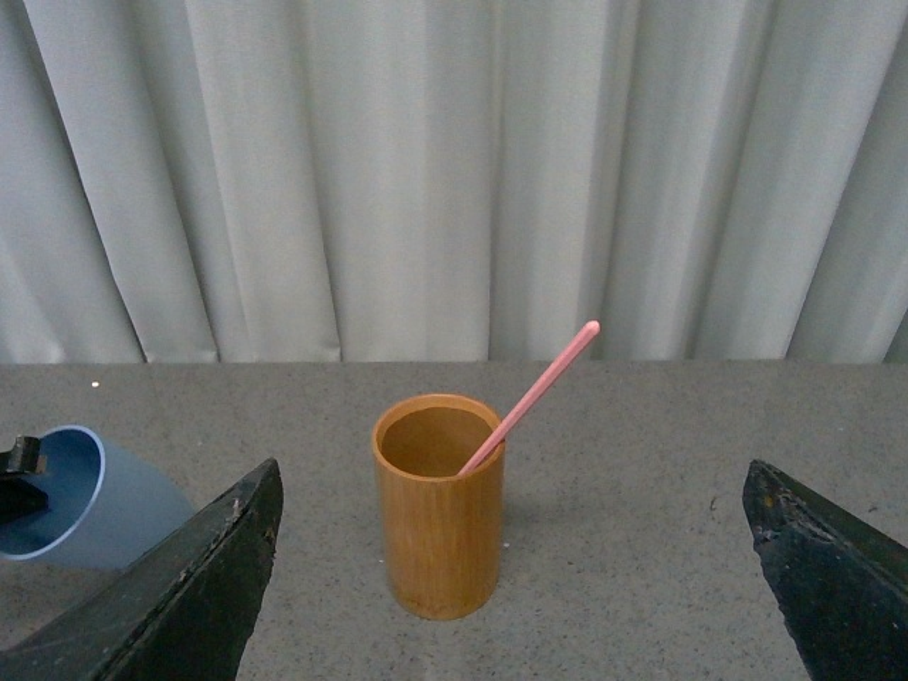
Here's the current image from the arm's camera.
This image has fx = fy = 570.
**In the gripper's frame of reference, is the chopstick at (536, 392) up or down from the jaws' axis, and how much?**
Down 10.6 cm.

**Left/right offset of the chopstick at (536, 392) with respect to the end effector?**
Right 3.6 cm.

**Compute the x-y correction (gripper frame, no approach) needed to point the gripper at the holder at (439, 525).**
Left 1.7 cm, down 18.4 cm.

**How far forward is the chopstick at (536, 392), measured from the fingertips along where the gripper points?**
Around 17.9 cm.

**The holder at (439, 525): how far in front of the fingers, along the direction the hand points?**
Around 15.6 cm.

